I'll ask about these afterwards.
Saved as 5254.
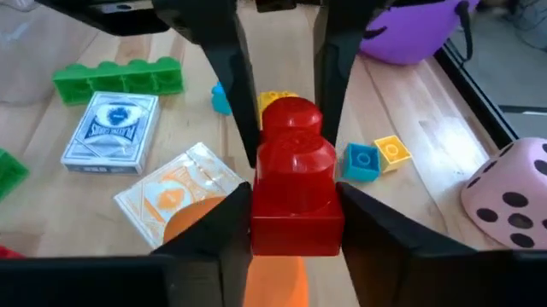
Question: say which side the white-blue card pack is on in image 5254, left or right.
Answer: left

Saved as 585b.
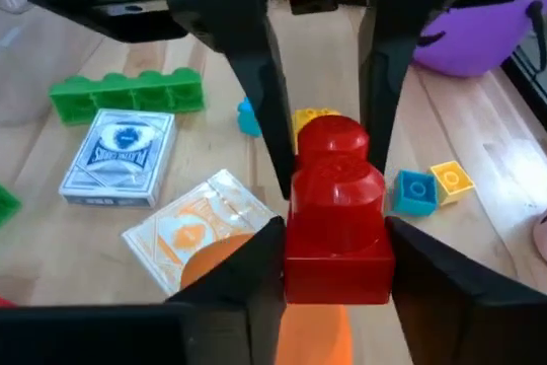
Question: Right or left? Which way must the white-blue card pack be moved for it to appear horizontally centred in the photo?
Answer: right

